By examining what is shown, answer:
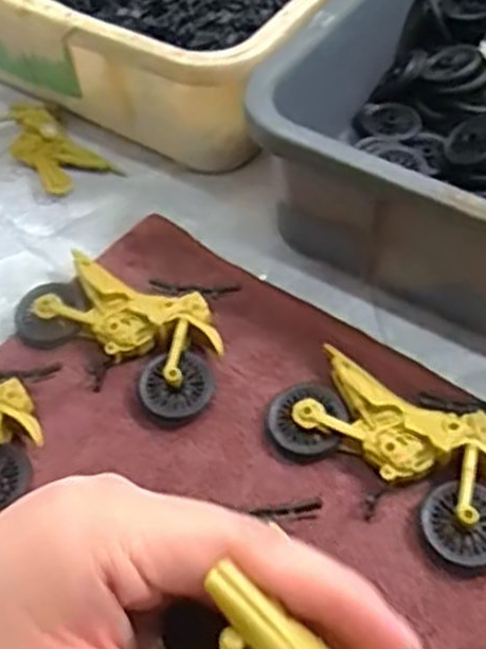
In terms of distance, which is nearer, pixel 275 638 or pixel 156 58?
pixel 275 638

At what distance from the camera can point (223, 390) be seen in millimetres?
407

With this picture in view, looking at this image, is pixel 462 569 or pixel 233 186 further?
pixel 233 186

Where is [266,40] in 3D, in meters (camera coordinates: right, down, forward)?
(0.013, -0.158, 0.442)

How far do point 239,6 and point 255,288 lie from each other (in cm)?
23.1

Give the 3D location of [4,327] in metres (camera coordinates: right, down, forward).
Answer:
(-0.132, 0.001, 0.443)

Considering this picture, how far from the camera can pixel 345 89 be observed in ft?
1.65

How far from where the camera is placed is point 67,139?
0.53 metres

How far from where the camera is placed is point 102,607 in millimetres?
177

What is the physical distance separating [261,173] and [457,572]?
0.27 metres

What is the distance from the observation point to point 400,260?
431 mm

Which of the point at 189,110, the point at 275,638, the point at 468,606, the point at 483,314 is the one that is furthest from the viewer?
the point at 189,110

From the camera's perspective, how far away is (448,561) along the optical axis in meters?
0.35

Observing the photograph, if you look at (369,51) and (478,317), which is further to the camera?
(369,51)

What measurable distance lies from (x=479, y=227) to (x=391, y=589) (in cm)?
16.4

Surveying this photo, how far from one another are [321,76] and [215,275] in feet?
0.43

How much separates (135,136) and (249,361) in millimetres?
195

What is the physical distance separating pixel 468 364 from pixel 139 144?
255 mm

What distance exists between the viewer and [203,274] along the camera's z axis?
1.483ft

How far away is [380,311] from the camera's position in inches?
17.60

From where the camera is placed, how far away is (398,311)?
0.45 meters

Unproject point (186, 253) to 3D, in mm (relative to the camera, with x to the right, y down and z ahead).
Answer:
(-32, -41, 460)

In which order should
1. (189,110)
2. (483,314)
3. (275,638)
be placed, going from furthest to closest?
1. (189,110)
2. (483,314)
3. (275,638)
